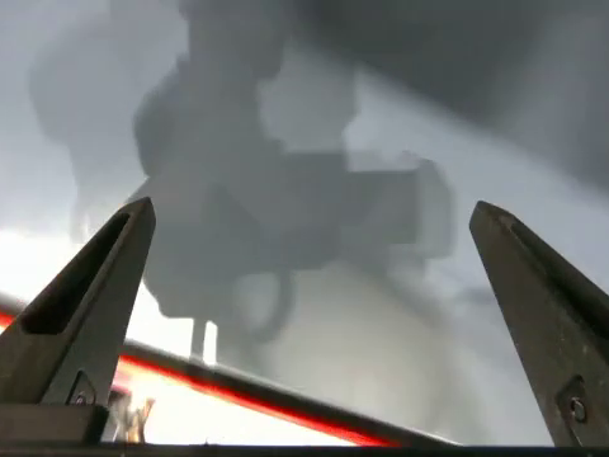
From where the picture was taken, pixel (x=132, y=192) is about 6in away.
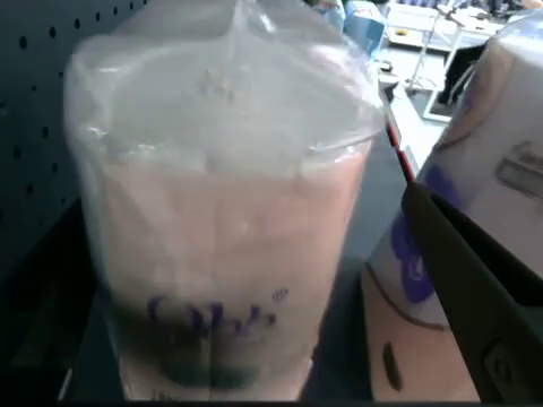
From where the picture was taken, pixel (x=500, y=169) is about 6in away.
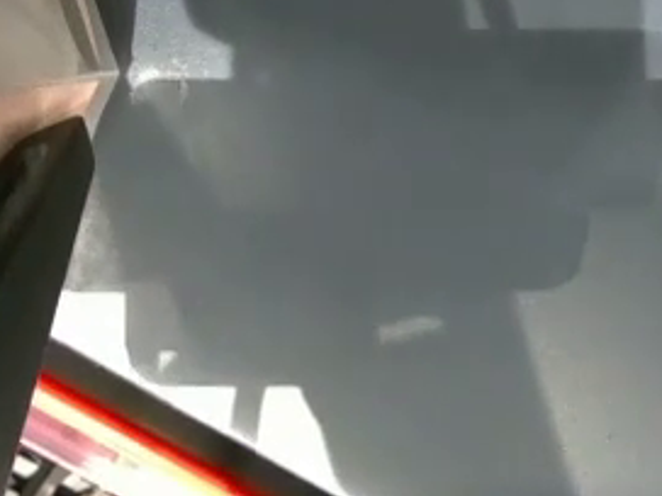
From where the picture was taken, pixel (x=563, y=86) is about 5in away.
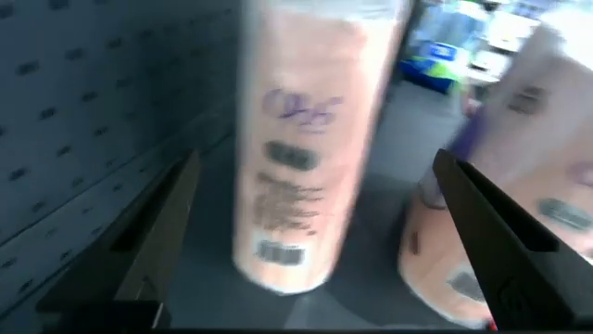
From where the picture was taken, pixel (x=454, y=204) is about 4in away.
